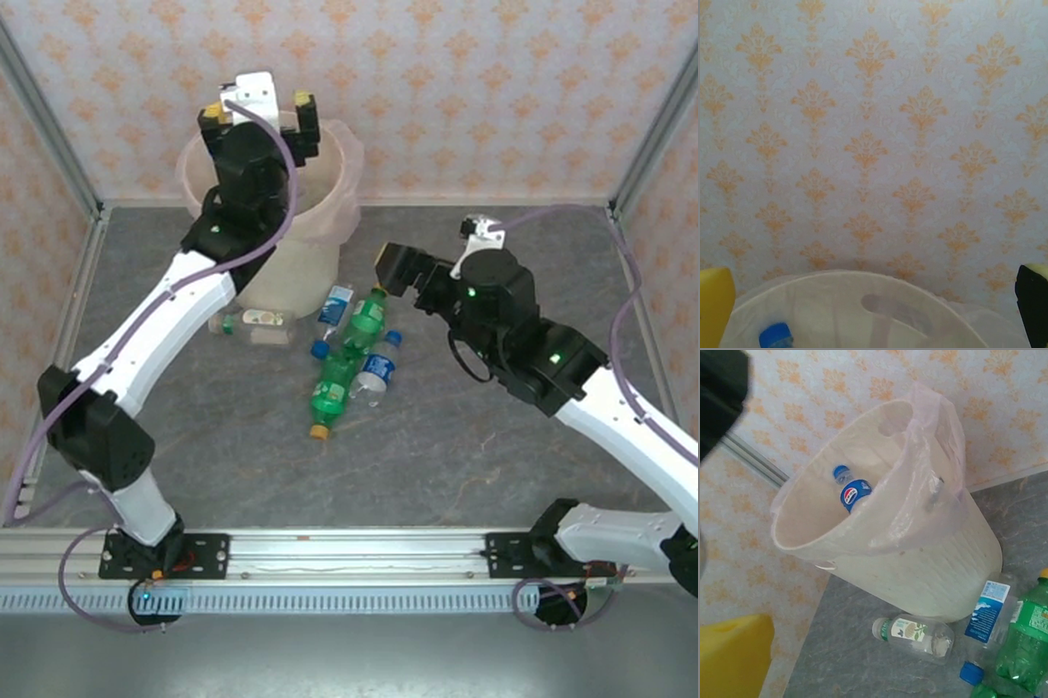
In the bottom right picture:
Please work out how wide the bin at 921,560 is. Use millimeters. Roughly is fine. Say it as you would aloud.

three hundred forty-five millimetres

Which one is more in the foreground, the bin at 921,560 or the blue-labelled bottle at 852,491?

the bin

